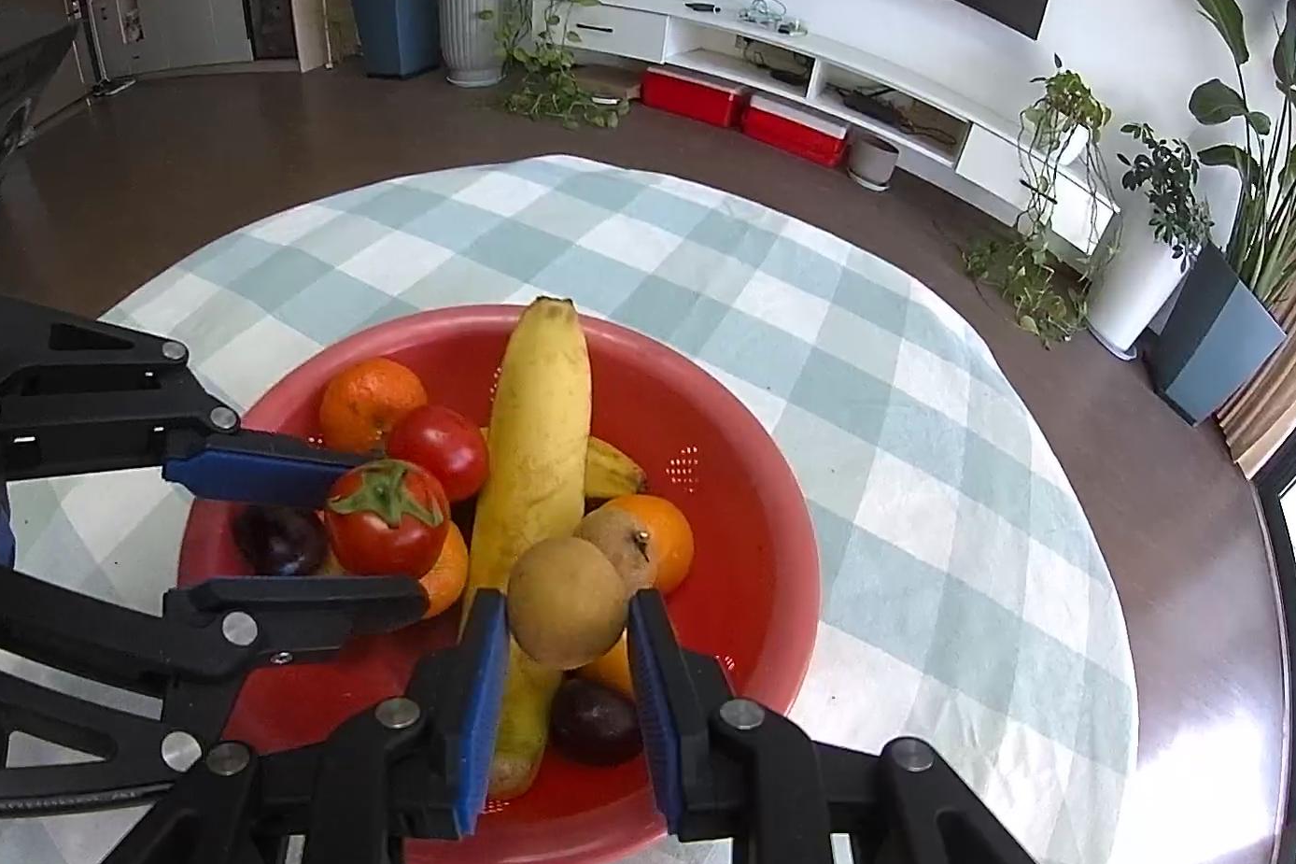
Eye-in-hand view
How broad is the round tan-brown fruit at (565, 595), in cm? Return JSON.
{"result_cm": 2.4}
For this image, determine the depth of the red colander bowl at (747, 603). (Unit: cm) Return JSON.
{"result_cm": 15.8}
